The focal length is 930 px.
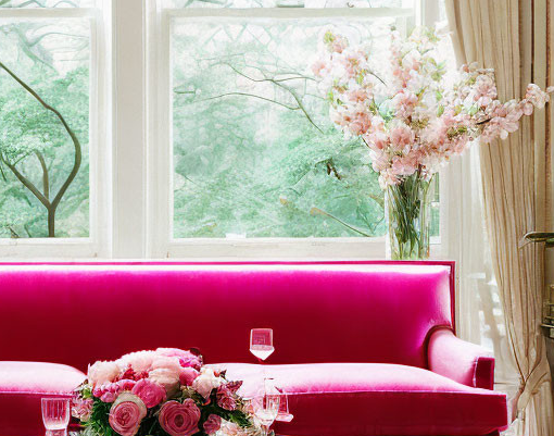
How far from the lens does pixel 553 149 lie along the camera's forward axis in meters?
4.14

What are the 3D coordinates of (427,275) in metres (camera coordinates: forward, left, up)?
(3.72, -0.61, -0.23)

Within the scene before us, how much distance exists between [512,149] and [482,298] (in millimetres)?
673

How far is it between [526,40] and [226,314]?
1.82 metres

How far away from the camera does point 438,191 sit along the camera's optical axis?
4305 mm

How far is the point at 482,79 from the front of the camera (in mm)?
3680

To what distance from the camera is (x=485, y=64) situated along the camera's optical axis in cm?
409

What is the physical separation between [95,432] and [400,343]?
1.67 m

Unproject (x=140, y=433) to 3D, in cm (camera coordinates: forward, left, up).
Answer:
(224, 33, -52)

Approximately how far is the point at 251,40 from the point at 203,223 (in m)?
0.88

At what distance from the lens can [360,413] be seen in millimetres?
2991

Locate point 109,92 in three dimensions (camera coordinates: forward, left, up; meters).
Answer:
(4.34, 0.76, 0.57)

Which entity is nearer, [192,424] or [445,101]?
[192,424]

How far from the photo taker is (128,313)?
3660 mm

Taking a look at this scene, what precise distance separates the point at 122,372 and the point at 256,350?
53cm

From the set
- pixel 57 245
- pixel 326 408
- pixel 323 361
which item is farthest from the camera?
pixel 57 245

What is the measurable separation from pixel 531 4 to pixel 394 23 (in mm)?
626

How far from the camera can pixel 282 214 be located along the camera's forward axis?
14.3ft

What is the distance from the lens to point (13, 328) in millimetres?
3641

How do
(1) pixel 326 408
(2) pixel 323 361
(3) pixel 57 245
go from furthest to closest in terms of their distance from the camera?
(3) pixel 57 245, (2) pixel 323 361, (1) pixel 326 408

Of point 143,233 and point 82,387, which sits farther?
point 143,233

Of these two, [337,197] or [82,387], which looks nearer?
[82,387]

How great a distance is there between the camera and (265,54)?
439cm
